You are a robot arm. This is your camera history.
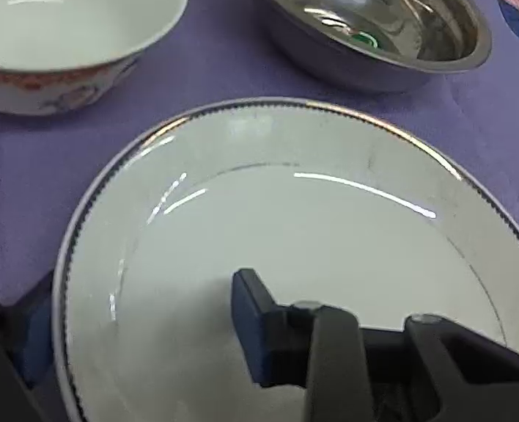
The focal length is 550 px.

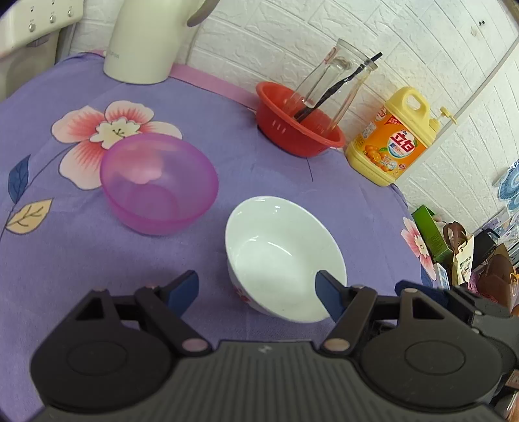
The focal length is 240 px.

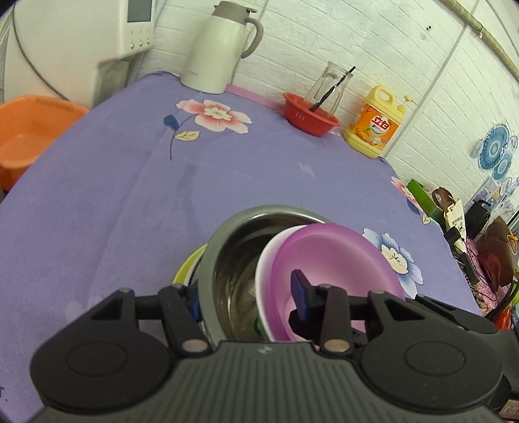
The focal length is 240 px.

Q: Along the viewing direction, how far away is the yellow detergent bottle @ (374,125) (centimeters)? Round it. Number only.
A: 69
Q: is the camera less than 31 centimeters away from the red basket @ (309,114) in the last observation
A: No.
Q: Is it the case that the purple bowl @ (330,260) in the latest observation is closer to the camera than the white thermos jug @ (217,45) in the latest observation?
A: Yes.
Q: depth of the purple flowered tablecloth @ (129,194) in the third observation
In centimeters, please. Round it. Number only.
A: 22
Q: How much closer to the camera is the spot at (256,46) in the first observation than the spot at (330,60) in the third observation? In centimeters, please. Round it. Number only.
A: 37
